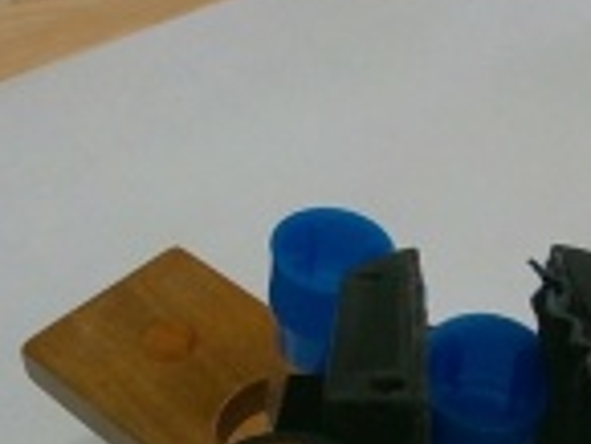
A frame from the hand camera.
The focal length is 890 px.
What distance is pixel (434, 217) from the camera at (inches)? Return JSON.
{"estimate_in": 12.1}
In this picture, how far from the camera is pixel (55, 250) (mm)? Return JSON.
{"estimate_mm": 296}
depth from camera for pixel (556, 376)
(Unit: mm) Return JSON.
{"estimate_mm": 85}
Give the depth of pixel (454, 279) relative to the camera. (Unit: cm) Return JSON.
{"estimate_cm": 28.4}
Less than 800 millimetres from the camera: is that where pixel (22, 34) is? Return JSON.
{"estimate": true}
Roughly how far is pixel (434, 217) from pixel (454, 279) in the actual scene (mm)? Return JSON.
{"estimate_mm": 30}
